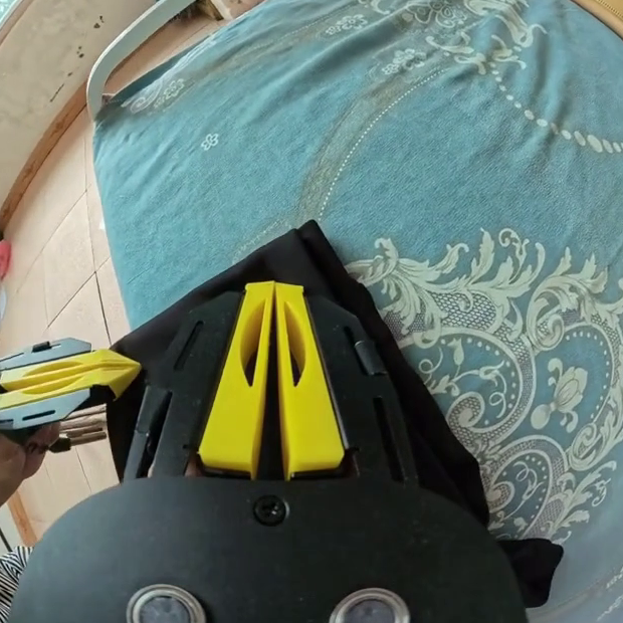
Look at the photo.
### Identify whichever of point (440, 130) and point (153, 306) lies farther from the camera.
point (153, 306)

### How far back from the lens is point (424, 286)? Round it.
roughly 24 centimeters

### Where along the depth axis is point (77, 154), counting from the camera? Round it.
roughly 159 centimeters

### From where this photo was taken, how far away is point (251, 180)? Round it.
roughly 29 centimeters

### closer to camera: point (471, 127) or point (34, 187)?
point (471, 127)

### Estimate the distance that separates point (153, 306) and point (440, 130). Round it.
roughly 39 centimeters

